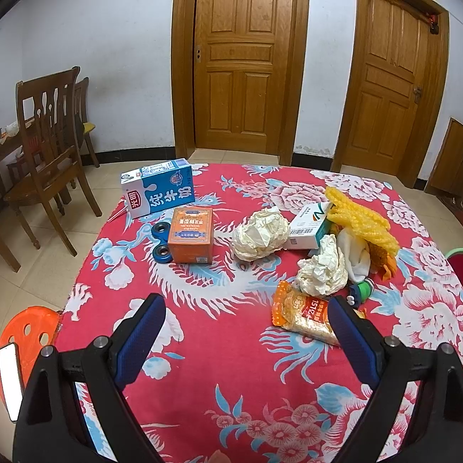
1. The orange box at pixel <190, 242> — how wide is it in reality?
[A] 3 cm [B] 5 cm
[B] 5 cm
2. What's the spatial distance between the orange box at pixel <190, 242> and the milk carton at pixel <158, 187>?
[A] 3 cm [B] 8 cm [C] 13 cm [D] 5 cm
[C] 13 cm
